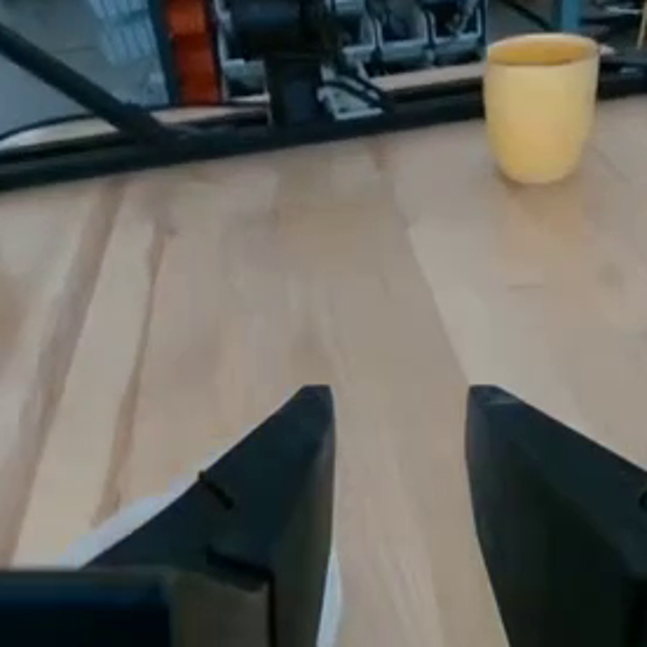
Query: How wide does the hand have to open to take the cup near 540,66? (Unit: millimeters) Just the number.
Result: 81
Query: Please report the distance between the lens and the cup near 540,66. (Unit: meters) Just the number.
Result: 0.556
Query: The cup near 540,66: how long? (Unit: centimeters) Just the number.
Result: 12.0
